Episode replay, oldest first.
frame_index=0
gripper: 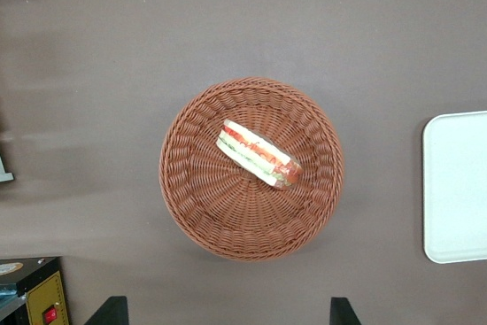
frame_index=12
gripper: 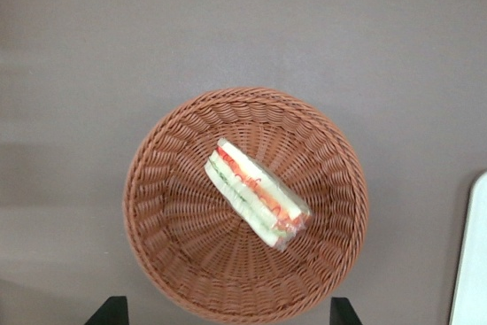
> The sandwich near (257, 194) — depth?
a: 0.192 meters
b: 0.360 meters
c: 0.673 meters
b
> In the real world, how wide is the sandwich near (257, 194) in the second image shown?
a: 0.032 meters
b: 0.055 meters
b
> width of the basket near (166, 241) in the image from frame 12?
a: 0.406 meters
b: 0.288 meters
b
